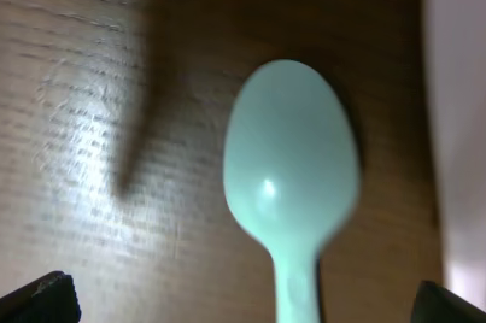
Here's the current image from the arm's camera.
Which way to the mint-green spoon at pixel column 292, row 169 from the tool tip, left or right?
The mint-green spoon at pixel column 292, row 169? right.
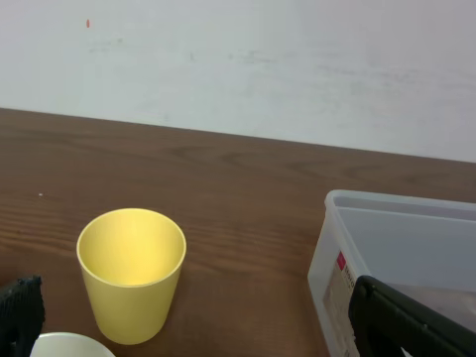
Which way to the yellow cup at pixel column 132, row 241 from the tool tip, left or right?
The yellow cup at pixel column 132, row 241? left.
